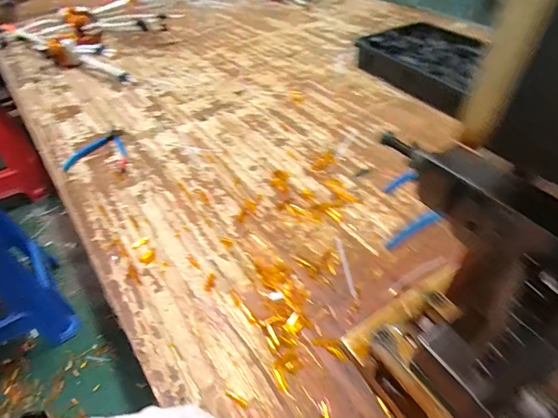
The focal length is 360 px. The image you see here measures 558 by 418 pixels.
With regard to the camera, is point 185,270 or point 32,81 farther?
point 32,81

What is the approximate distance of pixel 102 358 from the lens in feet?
3.744

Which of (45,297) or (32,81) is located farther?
(45,297)

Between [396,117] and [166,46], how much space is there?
0.679m

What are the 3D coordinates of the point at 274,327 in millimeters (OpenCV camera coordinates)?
(-5, 140, 427)

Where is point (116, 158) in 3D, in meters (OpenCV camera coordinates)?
(-0.300, -0.093, 0.654)

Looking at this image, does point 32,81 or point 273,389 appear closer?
point 273,389

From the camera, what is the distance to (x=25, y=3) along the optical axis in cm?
122.0

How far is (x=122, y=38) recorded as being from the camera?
40.26 inches

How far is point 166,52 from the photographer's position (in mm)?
1009

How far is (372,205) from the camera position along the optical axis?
1.884ft

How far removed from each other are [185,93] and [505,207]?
29.27 inches

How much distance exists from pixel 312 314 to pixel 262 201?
21.3cm

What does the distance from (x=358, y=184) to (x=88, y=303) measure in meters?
1.062

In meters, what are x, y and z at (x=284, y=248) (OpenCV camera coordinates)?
(0.007, 0.057, 0.514)

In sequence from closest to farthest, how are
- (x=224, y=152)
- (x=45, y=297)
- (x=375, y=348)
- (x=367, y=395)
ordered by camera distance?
(x=375, y=348), (x=367, y=395), (x=224, y=152), (x=45, y=297)

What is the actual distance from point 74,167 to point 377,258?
1.757 ft

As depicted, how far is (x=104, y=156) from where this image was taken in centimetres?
66.0

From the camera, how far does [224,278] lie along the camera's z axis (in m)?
0.481

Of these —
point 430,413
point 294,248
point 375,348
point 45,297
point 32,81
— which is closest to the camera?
point 430,413

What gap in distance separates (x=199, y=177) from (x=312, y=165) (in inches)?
7.89

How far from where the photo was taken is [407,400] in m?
0.350

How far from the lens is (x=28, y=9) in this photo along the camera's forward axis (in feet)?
4.107
